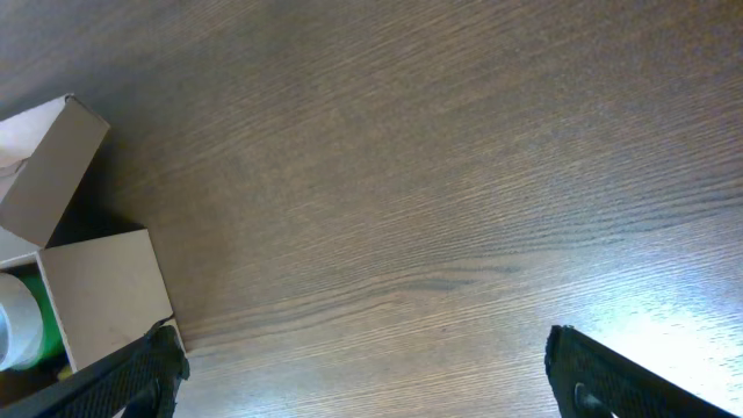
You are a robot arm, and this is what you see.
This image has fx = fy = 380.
In the left-right direction, the roll at column 21, row 319 is displaced from the claw by 12.3 inches left.
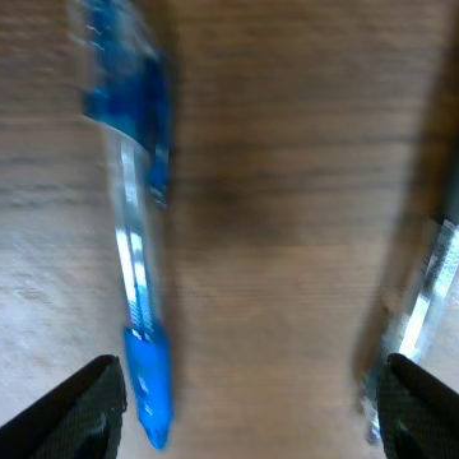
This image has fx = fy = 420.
In the left-right direction, the blue pen at column 133, row 230 is displaced from the claw by 1.2 inches left.
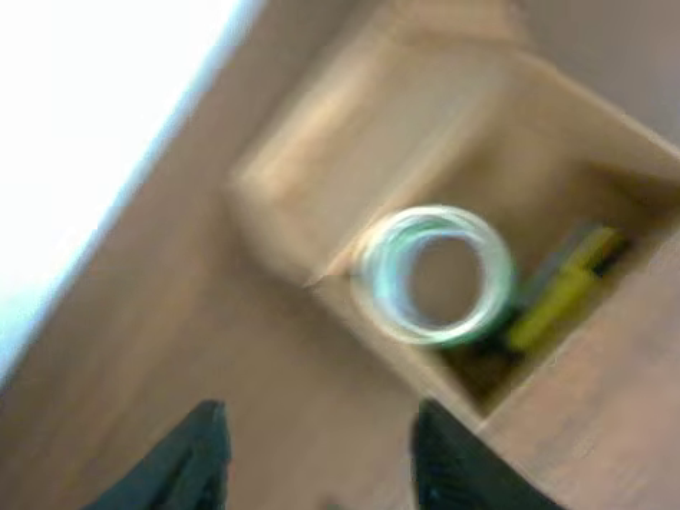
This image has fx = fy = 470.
In the left-right direction, the container at column 614, row 151 is displaced from the claw by 7.9 inches right.
